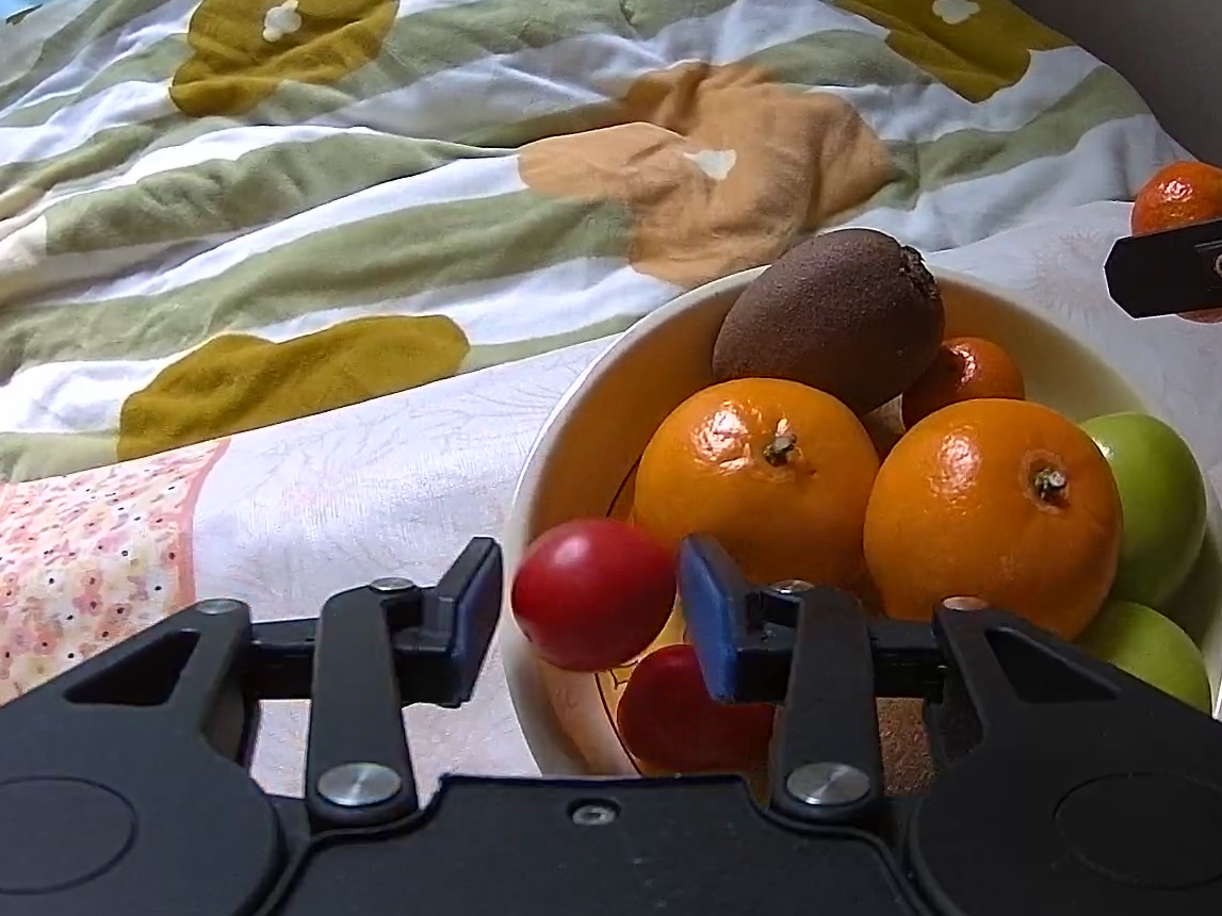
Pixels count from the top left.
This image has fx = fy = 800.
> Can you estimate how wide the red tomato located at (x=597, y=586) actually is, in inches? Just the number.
1.2
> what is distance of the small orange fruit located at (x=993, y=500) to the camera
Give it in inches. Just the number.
5.4
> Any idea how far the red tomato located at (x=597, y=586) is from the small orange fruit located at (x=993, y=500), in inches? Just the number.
3.1
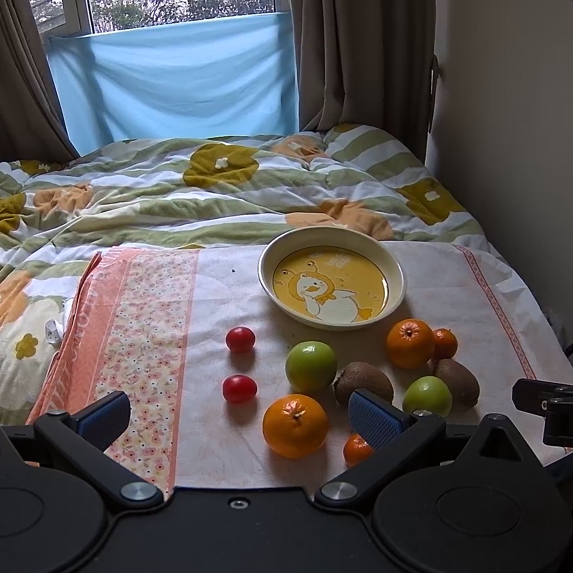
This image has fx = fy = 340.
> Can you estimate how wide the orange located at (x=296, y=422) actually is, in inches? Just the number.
2.4
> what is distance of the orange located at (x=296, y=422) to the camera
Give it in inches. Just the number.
11.4
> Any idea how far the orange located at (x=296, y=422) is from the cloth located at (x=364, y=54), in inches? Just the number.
54.8
